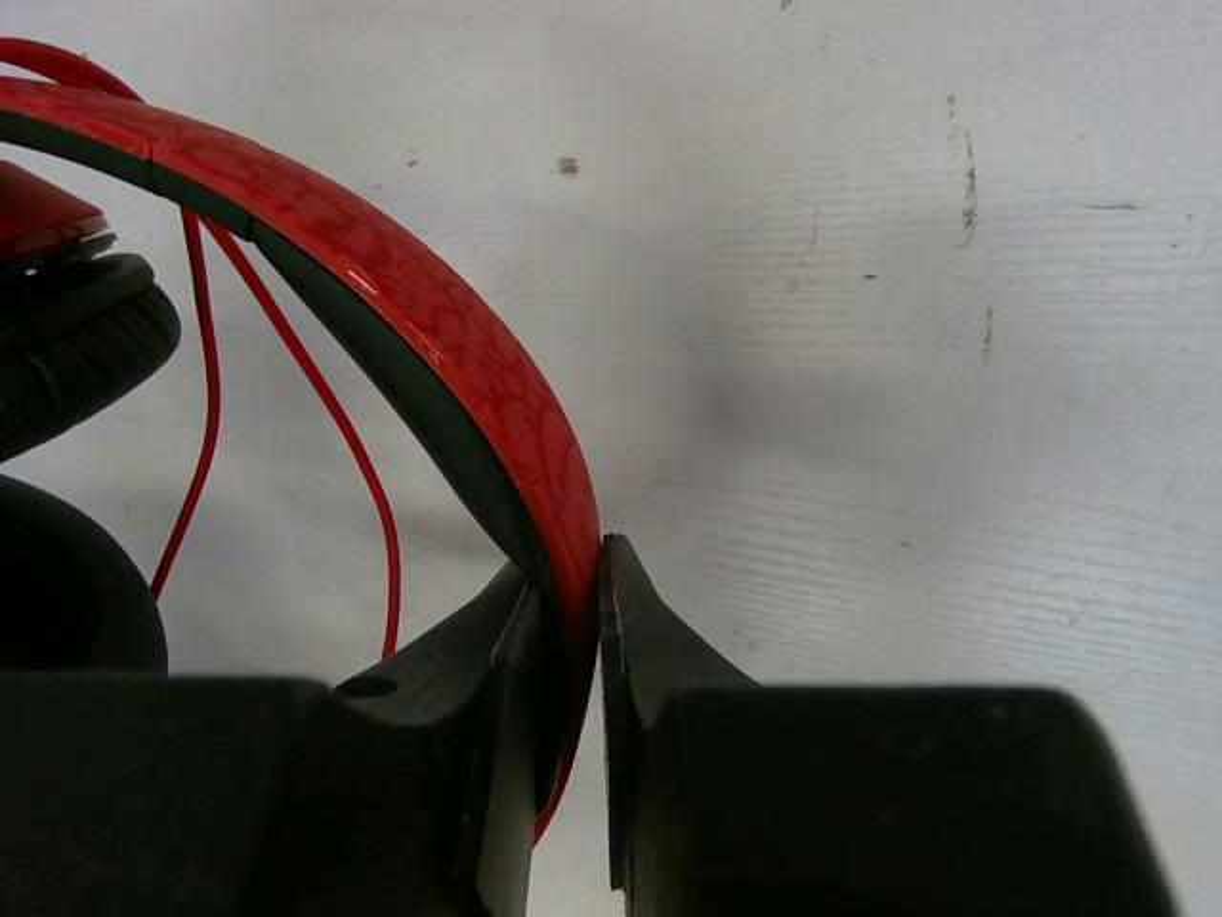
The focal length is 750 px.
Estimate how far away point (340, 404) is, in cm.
27.5
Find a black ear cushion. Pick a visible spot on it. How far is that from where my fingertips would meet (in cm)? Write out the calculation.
Where the fingertips would meet: pixel (579, 553), depth ≈ 14.9 cm
Black ear cushion: pixel (79, 367), depth ≈ 12.3 cm
Forward = object depth - fingertip depth = 12.3 - 14.9 = -2.6 cm
Right of the fingertips ≈ -8.3 cm
Down from the fingertips ≈ -3.4 cm
Straight-line distance = √(forward² + right² + down²) = √((-2.6)² + (-8.3)² + (-3.4)²) = 9.3 cm
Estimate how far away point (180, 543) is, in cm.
32.4
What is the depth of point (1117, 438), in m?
0.189
